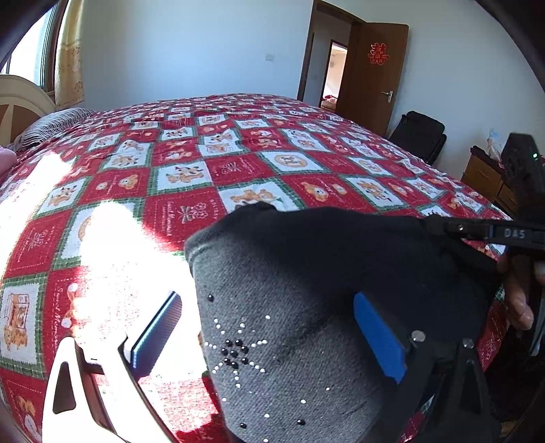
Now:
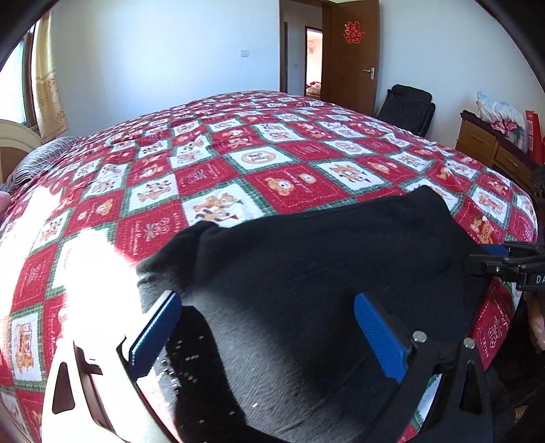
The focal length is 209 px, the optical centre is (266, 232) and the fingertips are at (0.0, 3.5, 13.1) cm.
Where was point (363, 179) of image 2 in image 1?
[386, 198]
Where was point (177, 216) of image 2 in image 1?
[215, 203]
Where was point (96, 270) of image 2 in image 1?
[120, 246]
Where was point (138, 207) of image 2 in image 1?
[168, 187]
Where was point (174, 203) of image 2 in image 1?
[209, 190]
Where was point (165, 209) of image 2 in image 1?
[199, 194]
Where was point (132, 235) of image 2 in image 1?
[164, 214]
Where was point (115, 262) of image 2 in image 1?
[143, 241]
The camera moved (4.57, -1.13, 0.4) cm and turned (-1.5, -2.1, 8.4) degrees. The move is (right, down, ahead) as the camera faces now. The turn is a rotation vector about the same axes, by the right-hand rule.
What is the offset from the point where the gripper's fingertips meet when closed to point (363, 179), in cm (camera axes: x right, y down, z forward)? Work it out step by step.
Match in image 1: (386, 198)
Lens distortion: too large to triangulate
Estimated depth ≈ 26.1 cm
Right of the camera ≈ 13.6 cm
Down from the camera ≈ -7.4 cm
From the fingertips = (right, down, depth) − fingertips = (13.6, -7.4, 26.1) − (0.0, 3.5, 13.1) = (13.6, -10.9, 13.0) cm
Would the fingertips close on that exact spot? no
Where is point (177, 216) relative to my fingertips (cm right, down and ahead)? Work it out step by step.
Match in image 1: (215, 203)
Lens distortion: too large to triangulate
Estimated depth ≈ 21.2 cm
Right of the camera ≈ -9.6 cm
Down from the camera ≈ -1.7 cm
From the fingertips = (right, down, depth) − fingertips = (-9.6, -1.7, 21.2) − (0.0, 3.5, 13.1) = (-9.6, -5.2, 8.1) cm
Would the fingertips close on that exact spot? no
